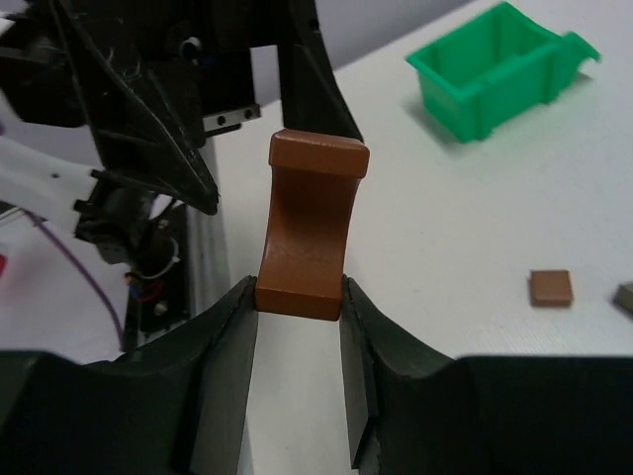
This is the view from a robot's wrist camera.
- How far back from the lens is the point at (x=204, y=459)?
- 7.9 centimeters
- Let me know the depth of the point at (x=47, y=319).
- 57.7 centimeters
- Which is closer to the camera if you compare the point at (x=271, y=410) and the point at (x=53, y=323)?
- The point at (x=271, y=410)
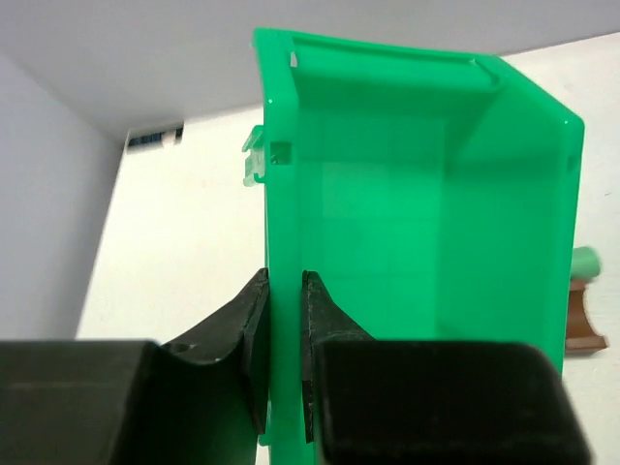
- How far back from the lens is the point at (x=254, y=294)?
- 11.2 centimeters
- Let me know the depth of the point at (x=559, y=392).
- 3.1 centimeters
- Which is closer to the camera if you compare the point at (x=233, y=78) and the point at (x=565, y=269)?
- The point at (x=565, y=269)
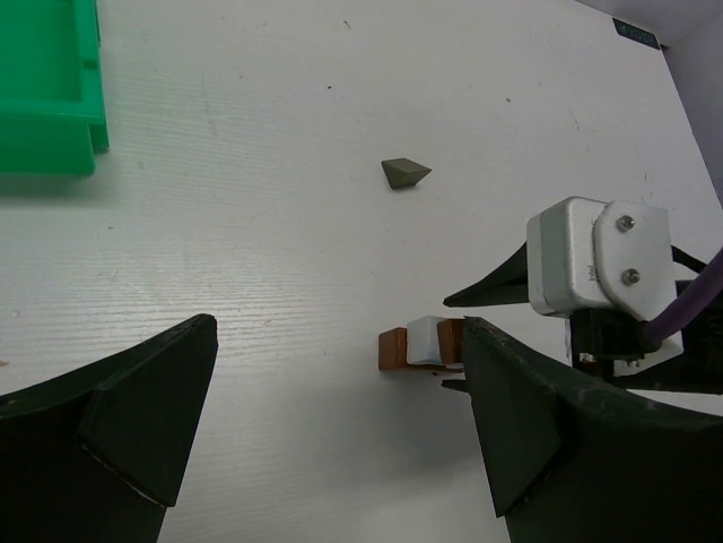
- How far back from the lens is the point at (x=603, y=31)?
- 66.3 centimeters
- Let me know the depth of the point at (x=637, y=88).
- 65.1 centimeters
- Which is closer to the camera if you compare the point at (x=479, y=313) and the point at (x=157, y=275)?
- The point at (x=157, y=275)
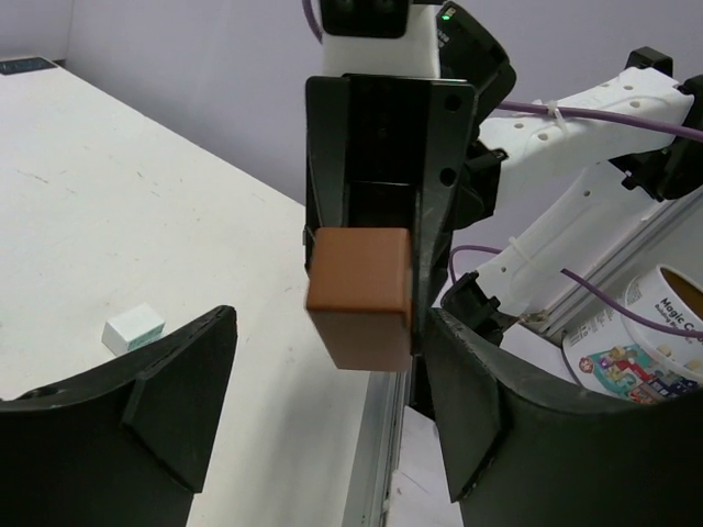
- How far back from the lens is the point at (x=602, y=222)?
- 44.8 centimeters
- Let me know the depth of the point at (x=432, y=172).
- 19.5 centimeters
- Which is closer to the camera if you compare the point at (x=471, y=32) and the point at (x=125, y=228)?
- The point at (x=471, y=32)
